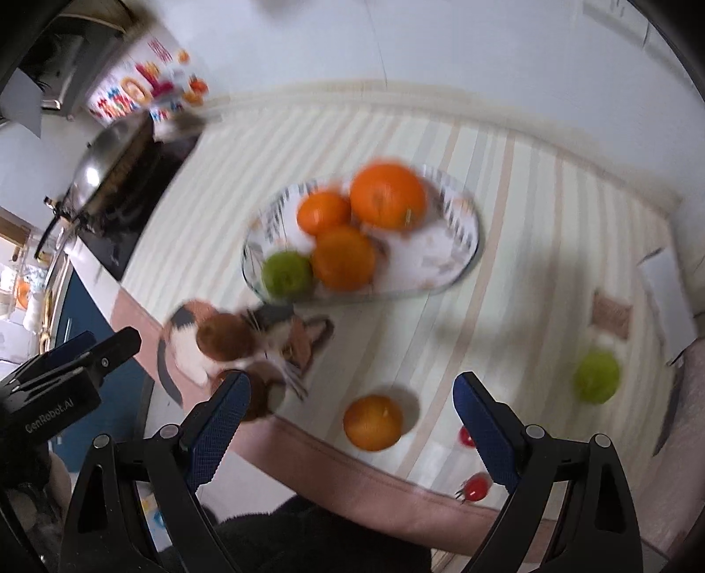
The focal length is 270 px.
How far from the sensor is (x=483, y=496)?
19.2cm

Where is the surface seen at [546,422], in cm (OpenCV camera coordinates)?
(20.4, 12.8, 20.7)

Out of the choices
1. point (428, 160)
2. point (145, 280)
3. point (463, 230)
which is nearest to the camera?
point (463, 230)

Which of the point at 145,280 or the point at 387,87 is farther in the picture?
the point at 145,280

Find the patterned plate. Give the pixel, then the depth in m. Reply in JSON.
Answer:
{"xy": [458, 260], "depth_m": 0.257}

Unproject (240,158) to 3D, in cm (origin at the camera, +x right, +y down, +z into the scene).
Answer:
(-20.3, -26.1, 42.5)

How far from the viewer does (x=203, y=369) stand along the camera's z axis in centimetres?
32.5

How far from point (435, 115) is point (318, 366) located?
40.1cm

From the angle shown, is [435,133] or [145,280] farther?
[145,280]

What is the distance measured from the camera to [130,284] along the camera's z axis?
16.85 inches

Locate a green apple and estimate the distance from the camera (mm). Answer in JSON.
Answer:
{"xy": [287, 271], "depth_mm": 259}

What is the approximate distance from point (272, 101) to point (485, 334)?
558 millimetres

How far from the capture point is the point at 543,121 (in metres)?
0.251

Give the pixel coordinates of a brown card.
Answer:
(610, 315)

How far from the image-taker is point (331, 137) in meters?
0.379

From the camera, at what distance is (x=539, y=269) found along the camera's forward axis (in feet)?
0.823

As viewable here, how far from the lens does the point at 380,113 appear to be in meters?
0.370

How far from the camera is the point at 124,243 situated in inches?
18.85

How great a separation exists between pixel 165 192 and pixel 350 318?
533 millimetres

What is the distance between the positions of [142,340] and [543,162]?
704mm
